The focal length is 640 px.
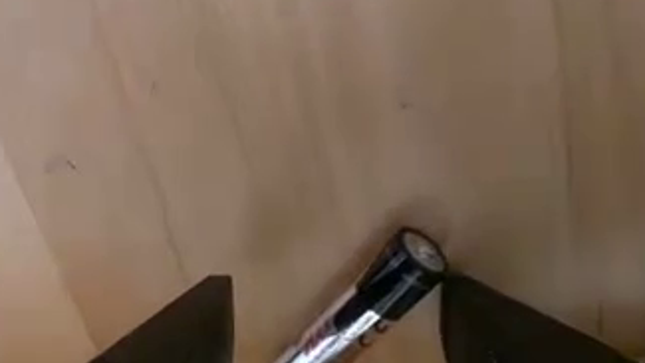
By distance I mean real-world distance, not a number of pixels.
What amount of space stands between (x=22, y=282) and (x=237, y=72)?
6.3 cm

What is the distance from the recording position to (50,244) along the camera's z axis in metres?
0.115

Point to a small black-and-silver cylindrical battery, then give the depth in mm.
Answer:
(352,324), 103 mm

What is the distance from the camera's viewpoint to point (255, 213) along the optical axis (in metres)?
0.104

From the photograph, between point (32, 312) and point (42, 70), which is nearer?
point (42, 70)

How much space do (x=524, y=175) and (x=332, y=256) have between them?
0.107ft

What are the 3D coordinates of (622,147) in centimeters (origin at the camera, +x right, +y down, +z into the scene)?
(4.1, -0.5, 8.9)

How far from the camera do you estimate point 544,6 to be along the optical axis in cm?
8.3

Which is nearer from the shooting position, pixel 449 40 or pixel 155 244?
pixel 449 40

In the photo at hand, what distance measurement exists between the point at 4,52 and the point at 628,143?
0.308 feet

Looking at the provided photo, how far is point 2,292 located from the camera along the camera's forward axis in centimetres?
12.3

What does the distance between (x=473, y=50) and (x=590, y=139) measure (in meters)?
0.020

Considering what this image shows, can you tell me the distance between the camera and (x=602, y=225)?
0.094m

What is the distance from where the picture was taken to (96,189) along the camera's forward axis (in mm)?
108

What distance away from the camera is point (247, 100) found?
0.096 metres

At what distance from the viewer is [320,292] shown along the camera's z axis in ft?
0.355

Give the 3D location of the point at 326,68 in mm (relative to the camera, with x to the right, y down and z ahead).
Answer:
(0, -16, 92)

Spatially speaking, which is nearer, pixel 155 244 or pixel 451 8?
pixel 451 8
